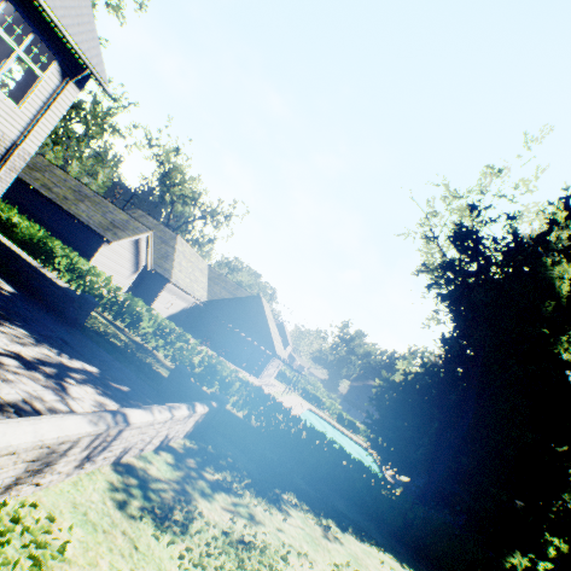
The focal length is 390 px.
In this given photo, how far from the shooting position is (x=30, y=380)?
21.3ft

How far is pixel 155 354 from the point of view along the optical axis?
65.5ft

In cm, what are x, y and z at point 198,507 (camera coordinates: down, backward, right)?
(372, -608, -146)

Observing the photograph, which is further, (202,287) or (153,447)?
(202,287)

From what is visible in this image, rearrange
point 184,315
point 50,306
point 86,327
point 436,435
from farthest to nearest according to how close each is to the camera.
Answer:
point 184,315
point 436,435
point 86,327
point 50,306

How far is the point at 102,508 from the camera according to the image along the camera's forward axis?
4604mm

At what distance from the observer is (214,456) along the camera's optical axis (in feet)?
27.8

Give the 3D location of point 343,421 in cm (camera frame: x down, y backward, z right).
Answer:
(2079, -5675, 869)

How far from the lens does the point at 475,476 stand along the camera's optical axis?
22501mm

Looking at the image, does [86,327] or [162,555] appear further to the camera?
[86,327]

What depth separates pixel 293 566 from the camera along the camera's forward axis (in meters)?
6.39

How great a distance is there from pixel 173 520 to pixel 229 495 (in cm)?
225

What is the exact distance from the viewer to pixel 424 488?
65.3 feet

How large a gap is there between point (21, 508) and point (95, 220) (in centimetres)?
2556

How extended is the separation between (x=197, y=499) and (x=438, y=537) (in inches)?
578

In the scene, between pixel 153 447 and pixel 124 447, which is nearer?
pixel 124 447

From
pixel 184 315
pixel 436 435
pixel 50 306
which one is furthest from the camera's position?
pixel 184 315

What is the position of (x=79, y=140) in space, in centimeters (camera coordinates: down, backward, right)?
(-1376, -3859, -1999)

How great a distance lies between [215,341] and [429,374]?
25471mm

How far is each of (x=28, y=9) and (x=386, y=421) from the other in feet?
77.1

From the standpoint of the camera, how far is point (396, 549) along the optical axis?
1468cm

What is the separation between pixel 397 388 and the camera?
25093 millimetres

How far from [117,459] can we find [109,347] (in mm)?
6687
